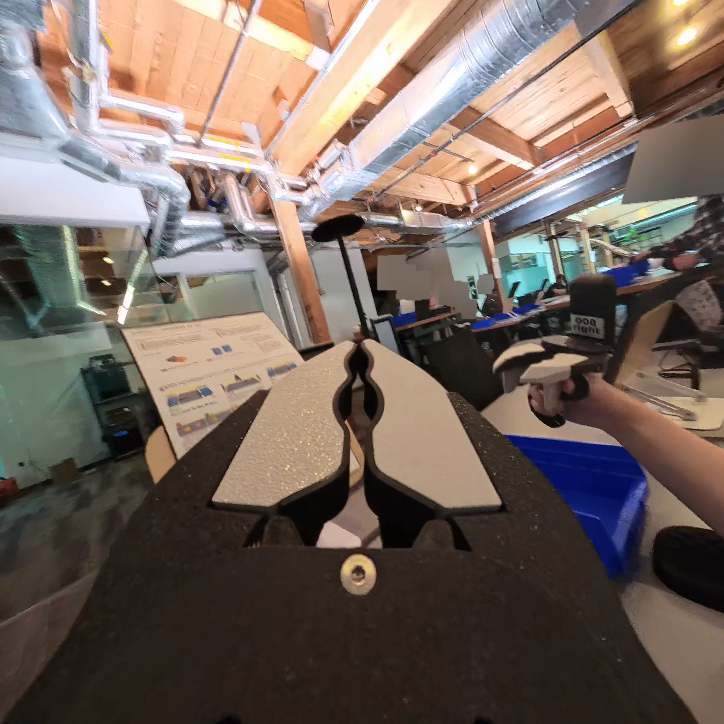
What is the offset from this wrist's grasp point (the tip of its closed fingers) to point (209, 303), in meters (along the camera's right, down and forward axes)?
(-1.986, -0.756, 3.813)

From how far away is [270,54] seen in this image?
7.919 ft

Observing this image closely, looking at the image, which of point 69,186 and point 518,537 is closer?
point 518,537

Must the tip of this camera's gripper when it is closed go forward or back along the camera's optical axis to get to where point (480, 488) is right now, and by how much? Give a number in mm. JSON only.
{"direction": "back", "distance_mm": 77}

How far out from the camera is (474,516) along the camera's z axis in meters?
0.06

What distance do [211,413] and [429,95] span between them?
277.7 cm

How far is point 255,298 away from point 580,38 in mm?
4484

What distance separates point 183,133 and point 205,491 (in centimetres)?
337.6

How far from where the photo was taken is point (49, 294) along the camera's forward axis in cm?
431.8

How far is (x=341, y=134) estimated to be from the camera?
333.5 cm

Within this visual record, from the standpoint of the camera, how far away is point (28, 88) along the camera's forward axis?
1624 millimetres

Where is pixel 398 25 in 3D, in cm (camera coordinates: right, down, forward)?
(22.8, -210.5, 190.0)

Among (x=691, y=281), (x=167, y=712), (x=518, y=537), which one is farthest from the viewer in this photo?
(x=691, y=281)

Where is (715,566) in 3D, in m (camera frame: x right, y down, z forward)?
(0.432, 0.249, 0.371)

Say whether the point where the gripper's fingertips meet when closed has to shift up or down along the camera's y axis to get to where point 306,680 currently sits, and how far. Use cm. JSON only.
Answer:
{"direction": "down", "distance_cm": 4.9}

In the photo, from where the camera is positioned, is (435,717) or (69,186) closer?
(435,717)

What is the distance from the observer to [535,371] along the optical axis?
324 millimetres

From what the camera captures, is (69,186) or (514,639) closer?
(514,639)

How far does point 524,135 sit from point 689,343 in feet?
16.03

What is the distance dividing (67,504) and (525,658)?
554.2 centimetres

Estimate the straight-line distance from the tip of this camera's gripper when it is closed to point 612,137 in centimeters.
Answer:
643.4

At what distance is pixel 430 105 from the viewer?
2.26 meters

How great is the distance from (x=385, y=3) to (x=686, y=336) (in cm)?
298.4

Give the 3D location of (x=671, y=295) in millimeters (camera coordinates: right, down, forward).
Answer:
(869, -186, 854)

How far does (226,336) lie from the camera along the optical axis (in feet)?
2.05

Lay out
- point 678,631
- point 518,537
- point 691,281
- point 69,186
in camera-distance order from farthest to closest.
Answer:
1. point 69,186
2. point 691,281
3. point 678,631
4. point 518,537

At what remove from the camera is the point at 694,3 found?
117.54 inches
